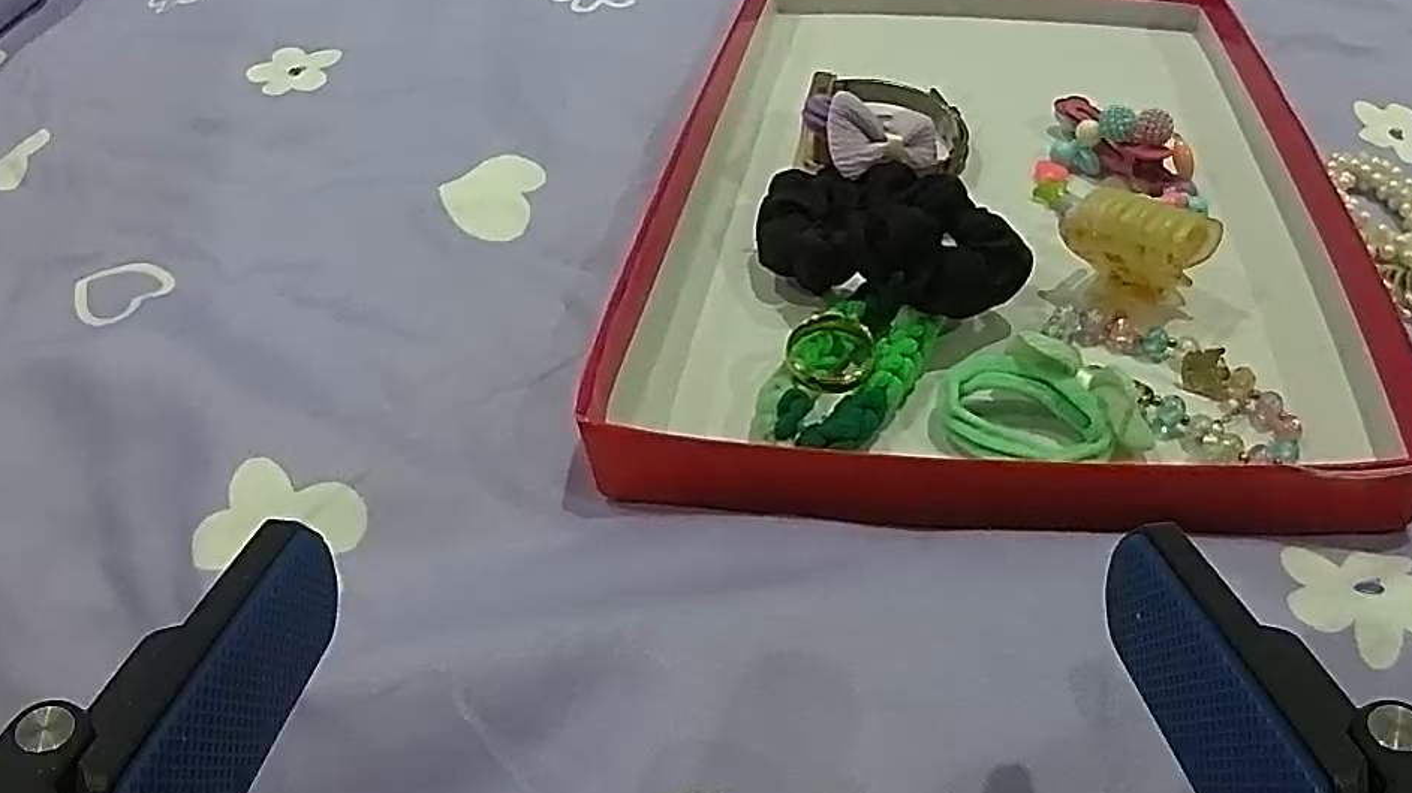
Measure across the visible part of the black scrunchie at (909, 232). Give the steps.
Actual size ≈ 8.3 cm
Opposite edges: (758, 211), (1032, 260)
Size in the image = √((1032 − 758)² + (260 − 211)²) = 278 px
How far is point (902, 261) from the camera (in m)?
0.243
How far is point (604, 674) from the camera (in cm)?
15.3
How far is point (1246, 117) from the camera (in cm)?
32.1
